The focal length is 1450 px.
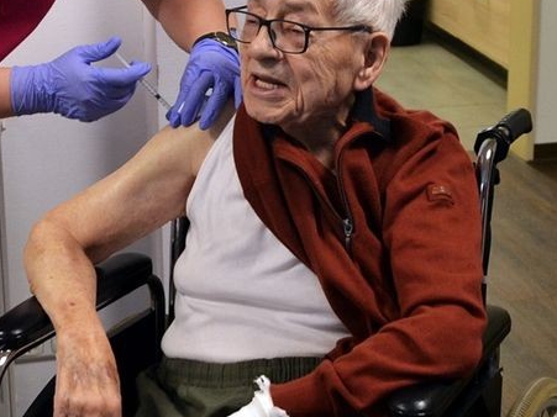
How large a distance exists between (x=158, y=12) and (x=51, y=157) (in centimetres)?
47

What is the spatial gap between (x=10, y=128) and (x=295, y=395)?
1.03 m

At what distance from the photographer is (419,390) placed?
4.79 feet

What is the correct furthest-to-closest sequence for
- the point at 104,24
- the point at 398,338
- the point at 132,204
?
the point at 104,24 → the point at 132,204 → the point at 398,338

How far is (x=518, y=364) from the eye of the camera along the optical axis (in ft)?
9.76

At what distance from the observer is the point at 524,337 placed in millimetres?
3110

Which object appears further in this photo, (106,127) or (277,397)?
(106,127)

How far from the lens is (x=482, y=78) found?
5150mm

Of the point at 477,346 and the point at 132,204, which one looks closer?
the point at 477,346

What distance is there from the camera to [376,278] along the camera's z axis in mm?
1637

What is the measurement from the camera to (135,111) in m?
2.40

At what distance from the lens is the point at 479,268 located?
1.61 meters

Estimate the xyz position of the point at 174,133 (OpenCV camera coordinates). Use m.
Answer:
(-0.13, -0.09, 1.82)

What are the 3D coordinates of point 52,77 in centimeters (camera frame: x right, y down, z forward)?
(-28, -16, 177)

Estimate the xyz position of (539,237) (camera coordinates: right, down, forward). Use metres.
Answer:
(0.65, 0.07, 3.66)

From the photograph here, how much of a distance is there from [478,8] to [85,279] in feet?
11.9

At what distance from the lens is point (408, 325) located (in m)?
1.51

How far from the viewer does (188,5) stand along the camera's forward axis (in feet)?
6.61

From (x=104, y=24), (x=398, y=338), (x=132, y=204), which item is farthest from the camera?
(x=104, y=24)

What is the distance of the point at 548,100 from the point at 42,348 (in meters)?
2.03

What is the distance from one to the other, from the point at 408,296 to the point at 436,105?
3.30 metres

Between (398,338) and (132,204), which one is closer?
(398,338)

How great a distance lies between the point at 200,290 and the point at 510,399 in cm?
131
